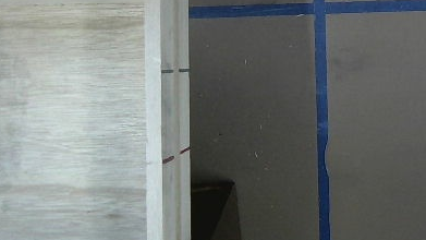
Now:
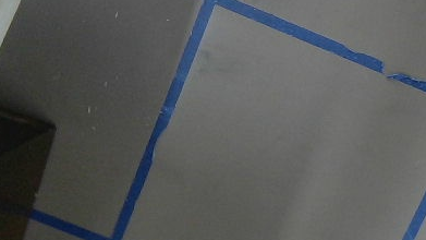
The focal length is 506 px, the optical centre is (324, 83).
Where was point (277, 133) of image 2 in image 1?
out of view
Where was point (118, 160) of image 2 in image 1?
[298, 188]
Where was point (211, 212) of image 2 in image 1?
[398, 198]
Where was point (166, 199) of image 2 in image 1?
[353, 203]
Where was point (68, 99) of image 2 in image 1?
[234, 154]
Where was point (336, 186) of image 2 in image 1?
out of view
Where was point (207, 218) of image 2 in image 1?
[396, 205]
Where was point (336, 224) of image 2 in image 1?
out of view
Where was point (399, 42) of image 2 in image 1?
out of view
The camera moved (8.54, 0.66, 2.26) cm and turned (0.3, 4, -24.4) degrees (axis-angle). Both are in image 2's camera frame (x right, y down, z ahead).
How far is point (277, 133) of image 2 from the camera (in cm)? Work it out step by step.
Match in image 1: out of view, so can't triangulate
Depth by eye ≈ 43.3 cm
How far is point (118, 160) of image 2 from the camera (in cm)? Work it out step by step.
Match in image 1: (298, 188)
Lens distortion: small
With the camera's turn undone = (298, 188) rotated by (-0.3, -4, 24.4) degrees = (221, 164)
Shift in x = 221 - 118 = 103 px
Pixels from centre = 221 - 324 = -103 px
Depth = (focal length · move right - pixels from centre · move ahead) / shift = (506 · 8.54 - (-103) · 2.26) / 103 = (4321.24 - (-232.78)) / 103 = 4554.02 / 103 = 44.2 cm
